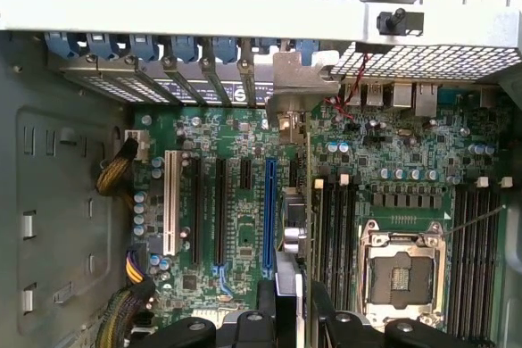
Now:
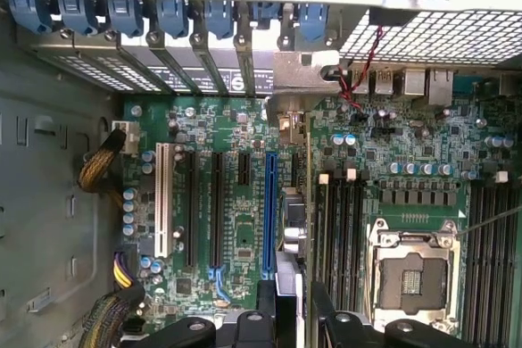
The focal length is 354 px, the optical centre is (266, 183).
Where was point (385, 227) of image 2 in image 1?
[375, 227]
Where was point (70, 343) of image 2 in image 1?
[88, 333]
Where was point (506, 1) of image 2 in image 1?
[468, 38]
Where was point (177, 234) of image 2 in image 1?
[183, 234]
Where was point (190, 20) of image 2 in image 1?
[199, 47]
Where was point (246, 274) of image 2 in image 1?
[247, 271]
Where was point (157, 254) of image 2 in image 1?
[165, 253]
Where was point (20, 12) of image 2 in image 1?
[53, 40]
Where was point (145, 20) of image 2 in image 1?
[160, 46]
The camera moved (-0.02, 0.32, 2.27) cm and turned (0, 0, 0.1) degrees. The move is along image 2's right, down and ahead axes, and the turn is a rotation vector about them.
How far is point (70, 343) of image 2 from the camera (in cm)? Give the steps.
In image 1: (88, 333)
Lens distortion: small
With the camera's turn undone = (88, 333) rotated by (0, 0, -0.1) degrees = (88, 333)
Disparity in x = 88 - 70 = 18 px
Pixels from centre = 88 - 266 = -178 px
Depth = (focal length * move right - pixels from centre * move ahead) / disparity = (354 * (-0.02) - (-178) * 2.27) / 18 = (-7.08 - (-404.06)) / 18 = 396.98 / 18 = 22.1 cm
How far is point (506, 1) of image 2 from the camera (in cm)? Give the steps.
In image 1: (468, 38)
Lens distortion: small
With the camera's turn undone = (468, 38) rotated by (0, 0, -0.1) degrees = (468, 38)
Disparity in x = 468 - 506 = -38 px
Pixels from centre = 468 - 266 = 202 px
Depth = (focal length * move right - pixels from centre * move ahead) / disparity = (354 * (-0.02) - 202 * 2.27) / (-38) = (-7.08 - 458.54) / (-38) = -465.62 / (-38) = 12.3 cm
